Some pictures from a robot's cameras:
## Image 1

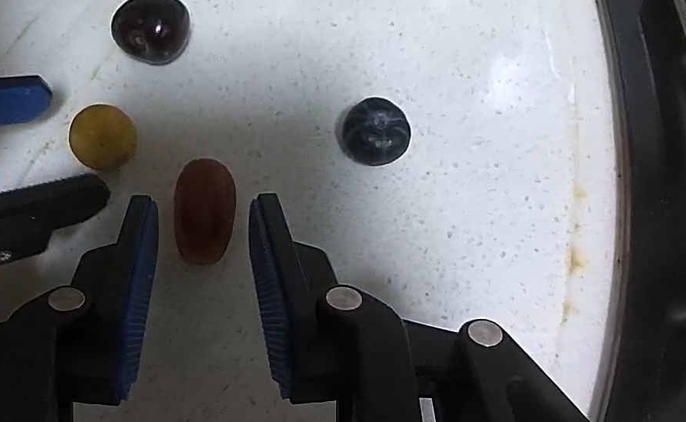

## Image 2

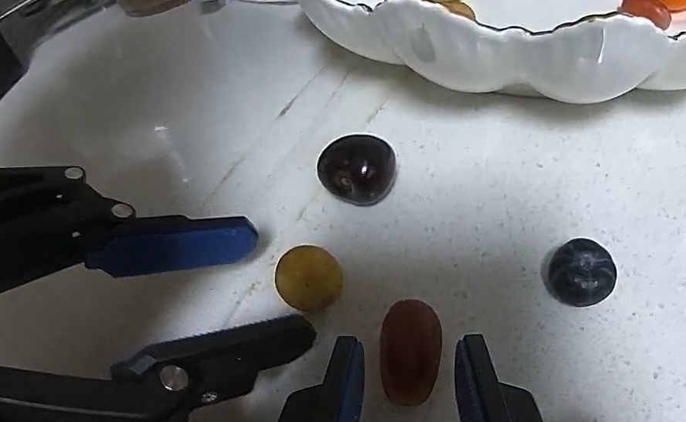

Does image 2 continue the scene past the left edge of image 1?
Yes
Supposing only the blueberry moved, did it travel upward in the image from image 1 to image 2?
No
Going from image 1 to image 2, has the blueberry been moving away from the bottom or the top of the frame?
The top
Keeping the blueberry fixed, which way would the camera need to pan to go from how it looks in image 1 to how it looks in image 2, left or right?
Left
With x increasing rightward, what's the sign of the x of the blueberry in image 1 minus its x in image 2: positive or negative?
Negative
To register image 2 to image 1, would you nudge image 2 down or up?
Up
